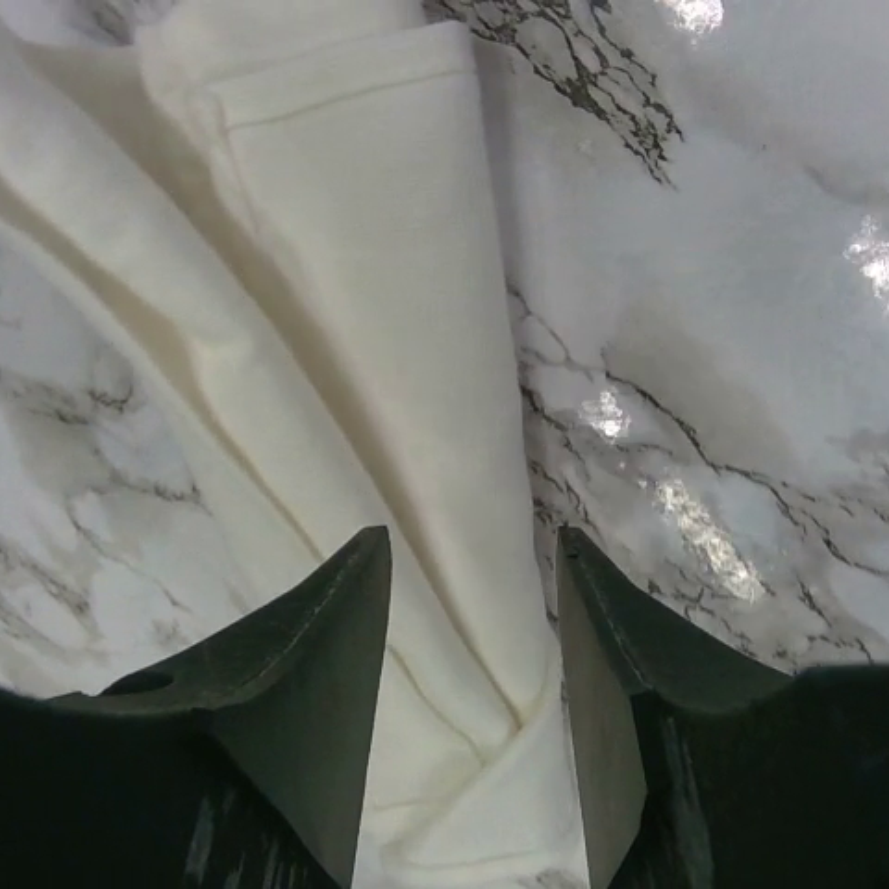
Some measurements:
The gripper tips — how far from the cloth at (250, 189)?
approximately 9.4 centimetres
